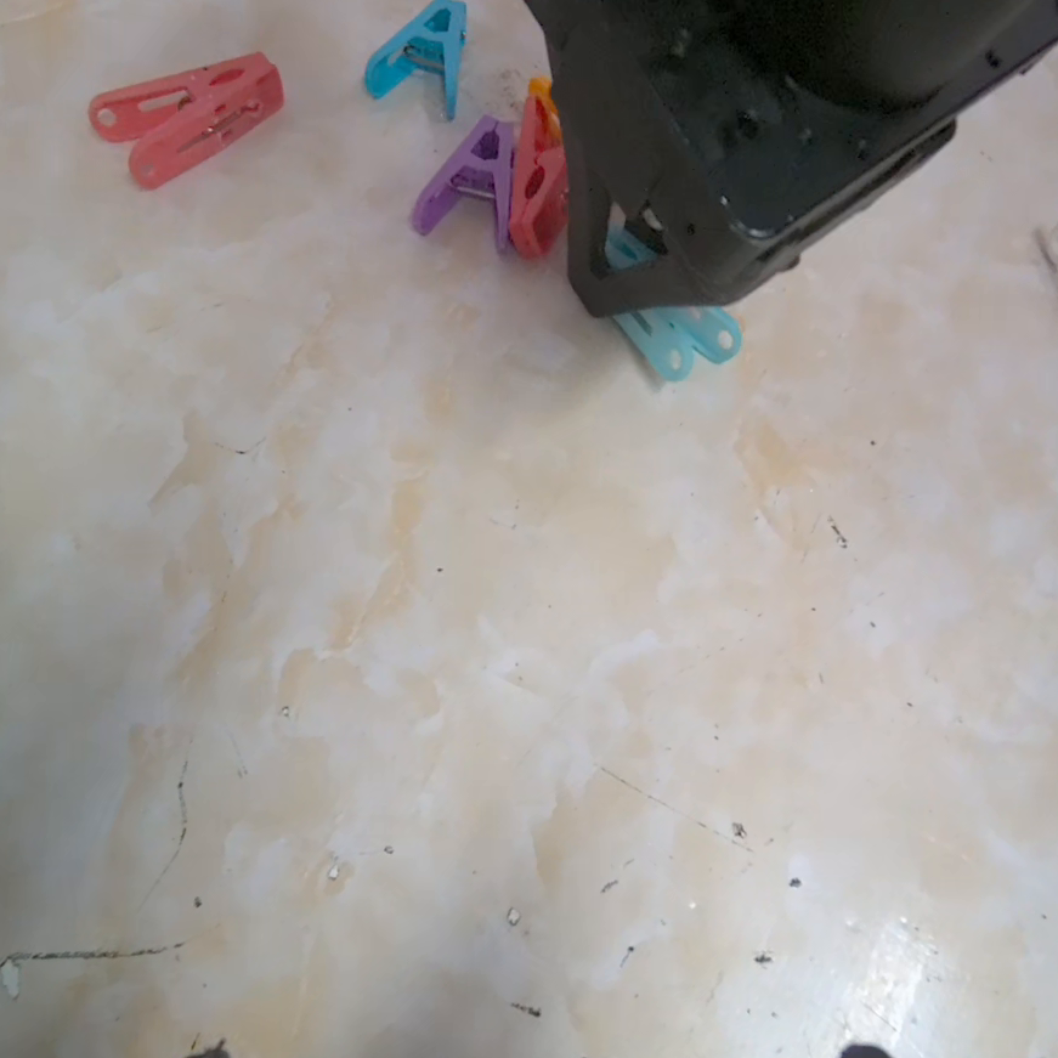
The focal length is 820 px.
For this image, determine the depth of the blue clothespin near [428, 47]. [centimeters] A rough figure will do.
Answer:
It's 27 cm away.
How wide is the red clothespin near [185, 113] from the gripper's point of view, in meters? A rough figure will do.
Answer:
Around 0.03 m across.
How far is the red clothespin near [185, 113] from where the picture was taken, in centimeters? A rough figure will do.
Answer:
24 cm or so.
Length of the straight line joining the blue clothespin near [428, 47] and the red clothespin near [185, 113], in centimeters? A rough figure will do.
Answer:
Roughly 8 cm.
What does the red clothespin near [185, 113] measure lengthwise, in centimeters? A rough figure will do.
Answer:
It's about 5 cm long.
